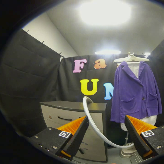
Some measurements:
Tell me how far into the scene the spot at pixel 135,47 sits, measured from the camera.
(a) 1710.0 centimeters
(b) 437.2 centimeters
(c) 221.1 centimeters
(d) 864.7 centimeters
(c) 221.1 centimeters
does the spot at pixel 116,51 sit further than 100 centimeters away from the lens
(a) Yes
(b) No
(a) Yes
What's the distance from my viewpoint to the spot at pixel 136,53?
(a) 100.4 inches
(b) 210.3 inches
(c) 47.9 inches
(a) 100.4 inches
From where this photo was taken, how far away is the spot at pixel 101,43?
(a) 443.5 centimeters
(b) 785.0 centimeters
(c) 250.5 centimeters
(c) 250.5 centimeters
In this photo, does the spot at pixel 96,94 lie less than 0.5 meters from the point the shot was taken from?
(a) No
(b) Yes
(a) No
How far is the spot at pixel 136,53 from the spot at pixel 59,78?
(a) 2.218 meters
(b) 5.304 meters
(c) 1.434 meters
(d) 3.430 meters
(d) 3.430 meters
